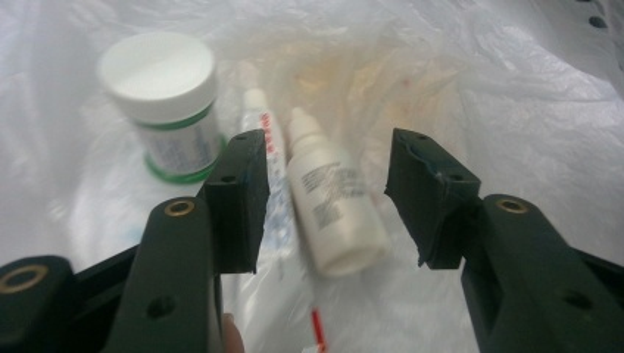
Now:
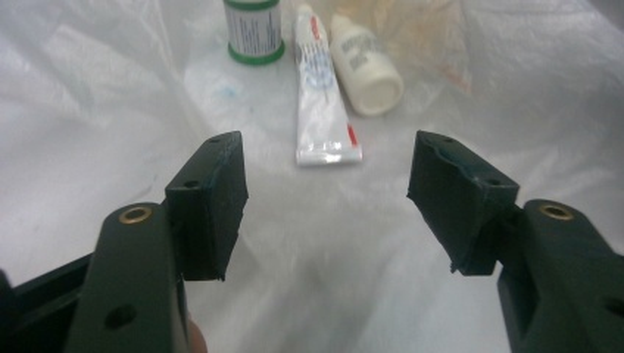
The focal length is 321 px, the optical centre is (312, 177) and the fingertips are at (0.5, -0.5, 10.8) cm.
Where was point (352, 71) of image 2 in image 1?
[317, 227]
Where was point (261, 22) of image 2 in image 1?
[185, 140]
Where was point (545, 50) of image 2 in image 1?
[559, 151]
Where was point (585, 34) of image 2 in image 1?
[606, 131]
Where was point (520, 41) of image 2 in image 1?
[529, 137]
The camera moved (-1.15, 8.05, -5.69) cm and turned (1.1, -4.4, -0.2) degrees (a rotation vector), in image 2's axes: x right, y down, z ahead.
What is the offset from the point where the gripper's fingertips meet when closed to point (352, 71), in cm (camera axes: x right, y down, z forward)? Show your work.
In image 1: (317, 227)
Lens distortion: small
With the camera's turn undone = (317, 227) rotated by (-1.1, 4.4, 0.2) degrees = (342, 234)
Shift in y = 234 − 71 = 163 px
Pixels from centre = 234 − 177 = 57 px
Depth = (focal length × move down − pixels from centre × move ahead) / shift = (321 × 8.05 − 57 × (-5.69)) / 163 = (2584.05 − (-324.33)) / 163 = 2908.38 / 163 = 17.8 cm
Right of the camera = (x − centre x) × depth / focal length = (352 − 312) × 17.8 / 321 = 2.2 cm
Down from the camera = (y − centre y) × depth / focal length = (71 − 177) × 17.8 / 321 = -5.9 cm
From the fingertips = (right, down, depth) − fingertips = (2.2, -5.9, 17.8) − (0.5, -0.5, 10.8) = (1.7, -5.4, 7.0) cm
Would closing now pinch that exact spot? no
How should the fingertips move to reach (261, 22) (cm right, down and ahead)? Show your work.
In image 1: (185, 140)
Lens distortion: small
With the camera's turn undone = (185, 140) rotated by (-1.1, 4.4, 0.2) degrees = (213, 147)
Shift in y = 147 − 22 = 125 px
Pixels from centre = 147 − 177 = -30 px
Depth = (focal length × move down − pixels from centre × move ahead) / shift = (321 × 8.05 − (-30) × (-5.69)) / 125 = (2584.05 − 170.7) / 125 = 2413.35 / 125 = 19.3 cm
Right of the camera = (x − centre x) × depth / focal length = (261 − 312) × 19.3 / 321 = -3.1 cm
Down from the camera = (y − centre y) × depth / focal length = (22 − 177) × 19.3 / 321 = -9.3 cm
From the fingertips = (right, down, depth) − fingertips = (-3.1, -9.3, 19.3) − (0.5, -0.5, 10.8) = (-3.6, -8.8, 8.5) cm
Would closing now pinch that exact spot? no
